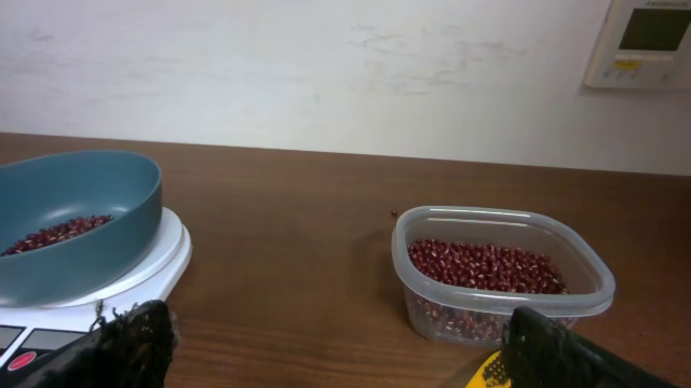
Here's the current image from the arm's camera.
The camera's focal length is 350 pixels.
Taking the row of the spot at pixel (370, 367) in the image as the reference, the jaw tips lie above it.
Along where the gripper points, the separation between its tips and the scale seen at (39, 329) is 4.8 in.
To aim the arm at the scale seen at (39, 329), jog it 9.0 in to the left and 5.1 in down.
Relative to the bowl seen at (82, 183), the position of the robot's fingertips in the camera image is lower.
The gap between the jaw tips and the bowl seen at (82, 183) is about 14.6 in.
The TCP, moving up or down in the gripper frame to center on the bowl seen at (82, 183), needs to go 2.6 in down.
